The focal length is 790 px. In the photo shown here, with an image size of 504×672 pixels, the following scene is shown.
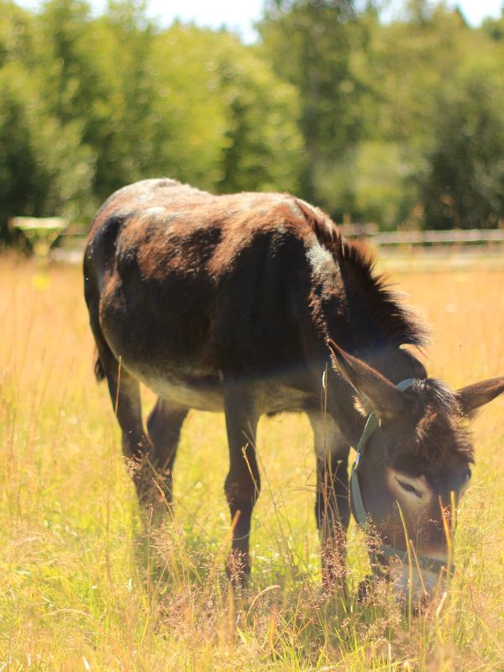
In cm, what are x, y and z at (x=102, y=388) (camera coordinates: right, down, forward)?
(-116, 41, 614)

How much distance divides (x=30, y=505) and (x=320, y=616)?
4.93ft

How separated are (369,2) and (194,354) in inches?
1431

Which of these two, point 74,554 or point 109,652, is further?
point 74,554

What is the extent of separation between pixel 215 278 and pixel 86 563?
1.40 metres

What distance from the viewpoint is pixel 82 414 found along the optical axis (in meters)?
5.24

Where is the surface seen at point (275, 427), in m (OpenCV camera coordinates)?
(0.16, 0.61, 5.25)

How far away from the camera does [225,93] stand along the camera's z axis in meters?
35.7

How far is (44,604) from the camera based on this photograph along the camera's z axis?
311cm

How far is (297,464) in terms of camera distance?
447 cm

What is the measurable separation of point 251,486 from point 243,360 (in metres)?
0.57

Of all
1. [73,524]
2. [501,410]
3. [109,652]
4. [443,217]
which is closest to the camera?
[109,652]

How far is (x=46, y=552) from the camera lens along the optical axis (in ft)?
11.5

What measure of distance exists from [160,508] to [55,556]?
792 millimetres

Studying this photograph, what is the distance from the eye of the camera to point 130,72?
2542cm

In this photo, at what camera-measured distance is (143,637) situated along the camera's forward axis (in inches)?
103

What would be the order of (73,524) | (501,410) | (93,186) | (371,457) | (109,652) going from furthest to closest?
(93,186) > (501,410) > (73,524) > (371,457) > (109,652)

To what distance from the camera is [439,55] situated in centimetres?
4375

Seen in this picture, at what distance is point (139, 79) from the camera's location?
25.5 meters

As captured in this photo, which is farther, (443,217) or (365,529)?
(443,217)

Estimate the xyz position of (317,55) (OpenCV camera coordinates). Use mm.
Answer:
(3059, -13203, 37156)

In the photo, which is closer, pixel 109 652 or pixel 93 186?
pixel 109 652

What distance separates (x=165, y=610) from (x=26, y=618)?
514mm
